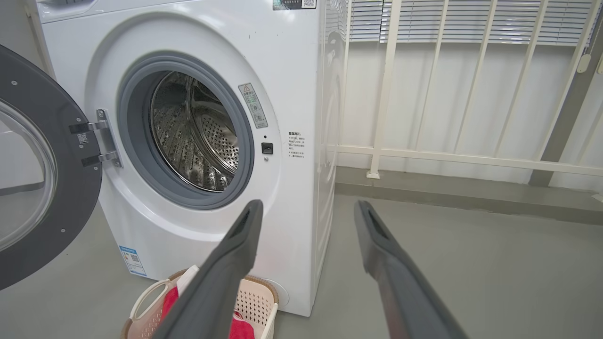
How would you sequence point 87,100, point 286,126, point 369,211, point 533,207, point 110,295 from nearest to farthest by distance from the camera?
point 369,211 < point 286,126 < point 87,100 < point 110,295 < point 533,207

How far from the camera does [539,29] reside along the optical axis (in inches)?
35.39

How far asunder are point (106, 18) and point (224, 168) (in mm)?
546

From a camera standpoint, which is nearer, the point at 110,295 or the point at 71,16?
the point at 71,16

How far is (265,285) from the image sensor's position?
53.4 centimetres

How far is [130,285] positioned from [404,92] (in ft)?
4.618

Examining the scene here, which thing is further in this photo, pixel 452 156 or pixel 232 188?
pixel 452 156

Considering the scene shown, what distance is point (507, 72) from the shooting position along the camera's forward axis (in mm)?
1061

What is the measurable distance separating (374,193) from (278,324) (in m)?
0.848

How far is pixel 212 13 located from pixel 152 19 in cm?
12.9

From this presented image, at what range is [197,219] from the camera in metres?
0.570

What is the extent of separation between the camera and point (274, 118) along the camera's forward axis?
42.4cm

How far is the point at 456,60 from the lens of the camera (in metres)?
1.084

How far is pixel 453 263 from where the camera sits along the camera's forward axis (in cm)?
78.4

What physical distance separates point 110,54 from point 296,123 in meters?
0.416

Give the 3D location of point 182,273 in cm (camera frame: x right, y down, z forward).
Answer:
(-29.2, 26.2, 57.8)

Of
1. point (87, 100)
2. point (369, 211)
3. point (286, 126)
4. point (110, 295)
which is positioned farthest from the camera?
point (110, 295)

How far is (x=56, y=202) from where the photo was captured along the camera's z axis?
45.8 cm

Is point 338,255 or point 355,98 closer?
point 338,255

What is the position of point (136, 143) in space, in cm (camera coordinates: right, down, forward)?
(-38.8, -6.3, 54.9)

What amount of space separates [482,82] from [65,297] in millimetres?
1860

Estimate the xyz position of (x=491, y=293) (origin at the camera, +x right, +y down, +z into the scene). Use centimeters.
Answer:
(58.1, 37.0, 66.2)

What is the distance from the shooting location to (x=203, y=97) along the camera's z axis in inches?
30.88
